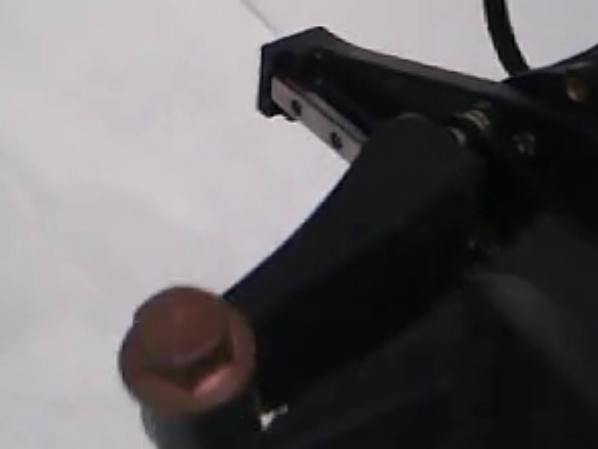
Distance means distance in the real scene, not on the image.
point (527, 21)–point (474, 184) distance = 585 mm.
point (445, 111) camera depth = 213 mm.
distance camera to point (527, 21) = 739 mm.
lens-to-point (229, 33) distance = 776 mm.
